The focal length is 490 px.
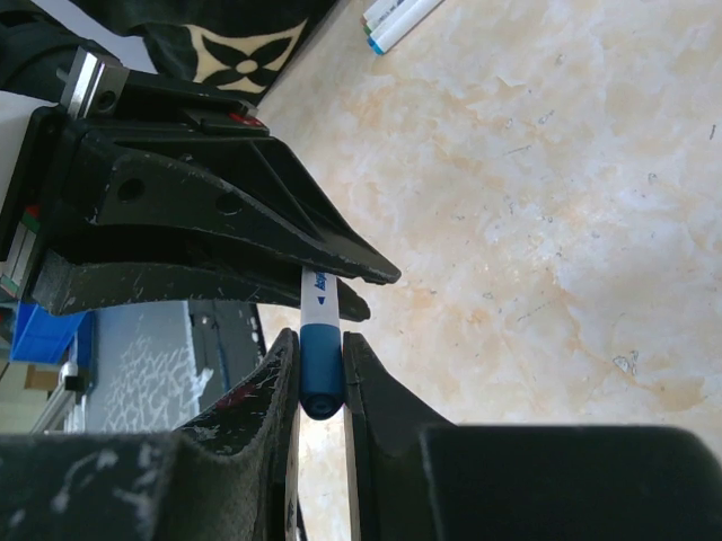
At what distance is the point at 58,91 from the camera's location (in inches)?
5.93

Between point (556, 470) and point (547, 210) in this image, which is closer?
point (556, 470)

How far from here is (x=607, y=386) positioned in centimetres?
24.5

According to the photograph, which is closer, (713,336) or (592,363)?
(713,336)

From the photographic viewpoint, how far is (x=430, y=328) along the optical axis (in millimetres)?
332

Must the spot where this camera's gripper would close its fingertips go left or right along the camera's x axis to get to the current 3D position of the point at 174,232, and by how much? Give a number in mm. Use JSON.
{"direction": "left", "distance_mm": 55}

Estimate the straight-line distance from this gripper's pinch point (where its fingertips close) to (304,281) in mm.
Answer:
35

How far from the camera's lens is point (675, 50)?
260 mm

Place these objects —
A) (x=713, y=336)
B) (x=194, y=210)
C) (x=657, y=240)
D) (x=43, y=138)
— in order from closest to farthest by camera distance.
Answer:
(x=43, y=138) → (x=194, y=210) → (x=713, y=336) → (x=657, y=240)

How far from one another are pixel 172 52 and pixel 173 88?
17.94 inches

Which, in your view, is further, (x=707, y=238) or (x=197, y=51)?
(x=197, y=51)

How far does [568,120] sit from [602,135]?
0.085ft

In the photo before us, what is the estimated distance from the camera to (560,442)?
35 millimetres

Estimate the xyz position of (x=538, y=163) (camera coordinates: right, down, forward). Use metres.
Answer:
(0.108, -0.065, 0.302)

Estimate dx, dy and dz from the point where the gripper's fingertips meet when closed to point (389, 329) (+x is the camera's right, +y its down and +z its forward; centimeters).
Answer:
(3.0, 2.2, 20.9)

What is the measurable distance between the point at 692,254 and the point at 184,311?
0.53 meters

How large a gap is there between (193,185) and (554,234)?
0.705ft

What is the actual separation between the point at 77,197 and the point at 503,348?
23.8 centimetres

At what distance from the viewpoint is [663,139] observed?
9.97 inches

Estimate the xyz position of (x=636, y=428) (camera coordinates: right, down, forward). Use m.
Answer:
(0.020, 0.012, 0.036)

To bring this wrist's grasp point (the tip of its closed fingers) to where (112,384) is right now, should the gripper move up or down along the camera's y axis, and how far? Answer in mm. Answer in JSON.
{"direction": "down", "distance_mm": 153}

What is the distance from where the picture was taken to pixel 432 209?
13.98 inches

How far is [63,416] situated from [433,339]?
0.84m

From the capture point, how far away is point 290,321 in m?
0.45

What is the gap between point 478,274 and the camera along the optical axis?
0.31 metres

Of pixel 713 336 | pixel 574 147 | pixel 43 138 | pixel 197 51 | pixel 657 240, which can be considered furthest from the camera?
pixel 197 51

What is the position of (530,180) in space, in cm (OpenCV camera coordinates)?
(10.4, -5.5, 30.3)
